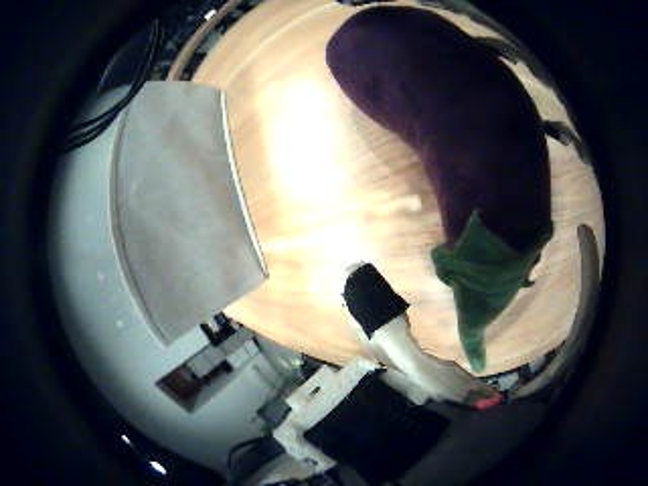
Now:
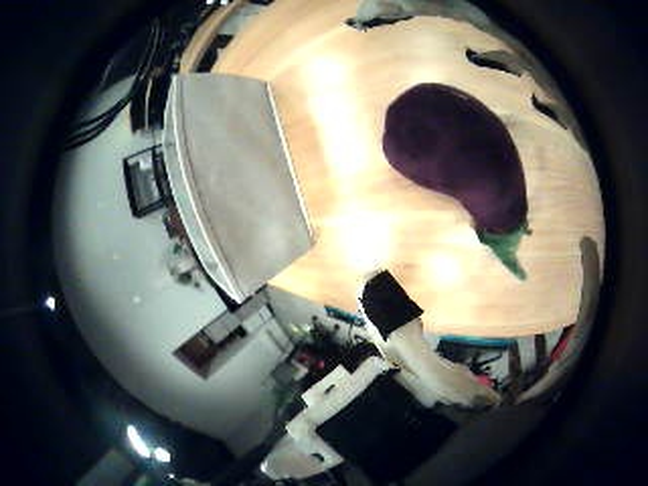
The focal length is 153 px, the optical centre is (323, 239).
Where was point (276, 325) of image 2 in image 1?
[264, 360]
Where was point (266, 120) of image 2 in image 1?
[211, 128]
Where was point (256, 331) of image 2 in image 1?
[242, 366]
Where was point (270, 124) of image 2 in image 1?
[216, 132]
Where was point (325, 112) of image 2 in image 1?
[268, 107]
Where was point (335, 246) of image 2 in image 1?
[291, 279]
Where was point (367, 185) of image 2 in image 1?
[320, 189]
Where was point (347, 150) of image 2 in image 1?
[292, 146]
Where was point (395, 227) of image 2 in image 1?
[367, 249]
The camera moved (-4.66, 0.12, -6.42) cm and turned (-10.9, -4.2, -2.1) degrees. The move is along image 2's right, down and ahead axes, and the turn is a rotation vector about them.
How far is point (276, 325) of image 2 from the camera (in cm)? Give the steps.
In image 1: (264, 360)
Lens distortion: too large to triangulate
Depth ≈ 323.3 cm
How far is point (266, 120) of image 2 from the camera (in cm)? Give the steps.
In image 1: (211, 128)
Lens distortion: too large to triangulate
Depth ≈ 18.5 cm
